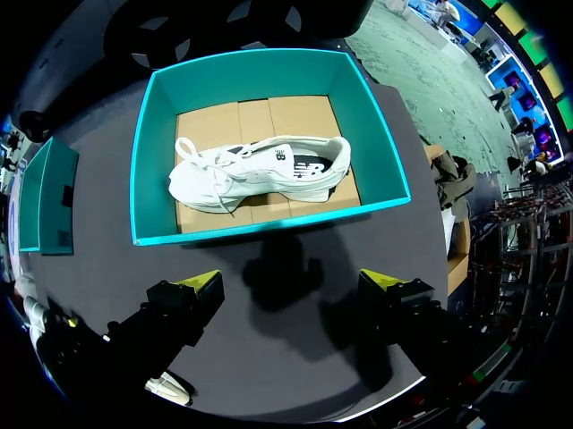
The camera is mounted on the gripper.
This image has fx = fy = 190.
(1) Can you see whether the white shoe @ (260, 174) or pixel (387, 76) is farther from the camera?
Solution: pixel (387, 76)
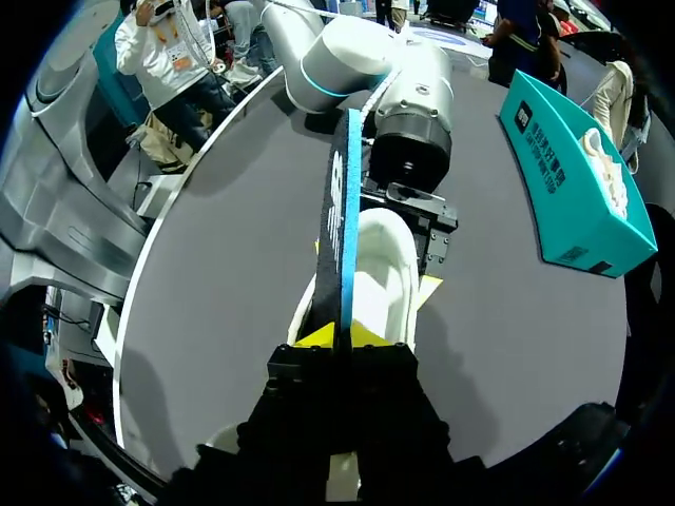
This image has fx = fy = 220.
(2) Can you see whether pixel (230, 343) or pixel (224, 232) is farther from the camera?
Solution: pixel (224, 232)
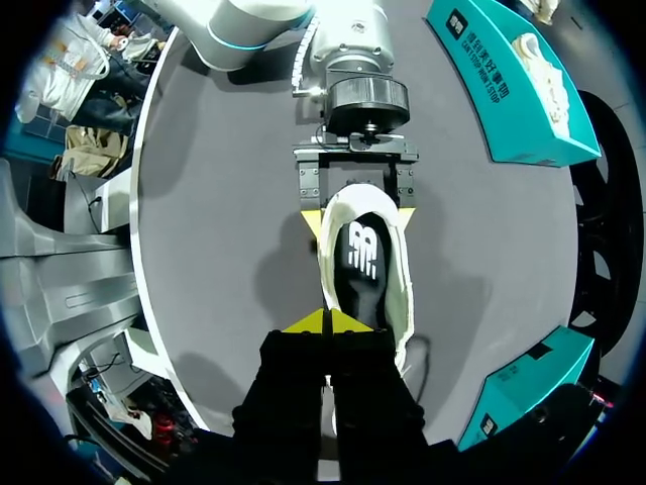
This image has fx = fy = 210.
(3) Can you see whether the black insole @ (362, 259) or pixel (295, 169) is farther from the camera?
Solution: pixel (295, 169)
